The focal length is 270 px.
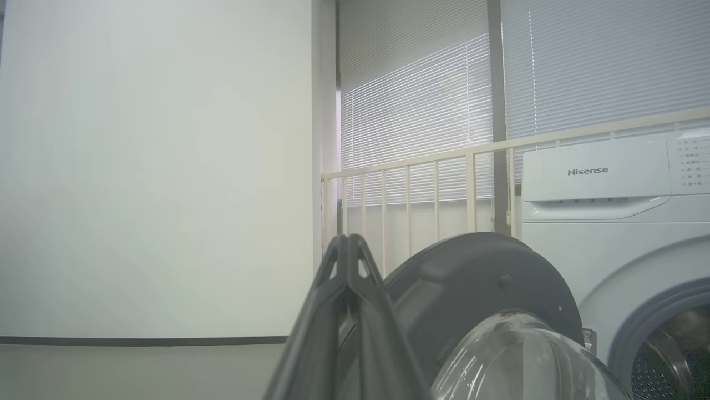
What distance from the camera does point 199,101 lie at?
1427mm

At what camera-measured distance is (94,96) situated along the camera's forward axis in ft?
4.441

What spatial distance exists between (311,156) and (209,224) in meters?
0.645

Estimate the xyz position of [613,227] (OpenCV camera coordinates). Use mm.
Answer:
(401, 52, 405)

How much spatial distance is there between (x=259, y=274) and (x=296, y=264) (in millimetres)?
195

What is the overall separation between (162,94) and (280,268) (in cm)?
111.5

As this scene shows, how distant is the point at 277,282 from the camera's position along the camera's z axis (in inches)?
56.06

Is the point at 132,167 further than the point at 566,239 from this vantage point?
Yes

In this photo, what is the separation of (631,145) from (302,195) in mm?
1296

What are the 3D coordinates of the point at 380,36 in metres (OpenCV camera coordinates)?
(0.190, -1.146, 1.949)

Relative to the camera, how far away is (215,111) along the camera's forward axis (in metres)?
1.435

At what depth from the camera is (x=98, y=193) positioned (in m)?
1.353

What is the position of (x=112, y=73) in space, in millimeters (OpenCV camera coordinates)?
(-1287, -640, 1374)

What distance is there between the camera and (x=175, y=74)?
1.413 meters

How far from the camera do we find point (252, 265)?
4.684 ft

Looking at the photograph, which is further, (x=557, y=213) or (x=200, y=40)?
(x=200, y=40)

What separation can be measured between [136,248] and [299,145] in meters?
1.006

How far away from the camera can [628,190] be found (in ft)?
1.293

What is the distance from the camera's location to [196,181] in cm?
141.8

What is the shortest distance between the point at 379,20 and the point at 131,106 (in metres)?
1.679

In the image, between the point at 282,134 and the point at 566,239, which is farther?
the point at 282,134
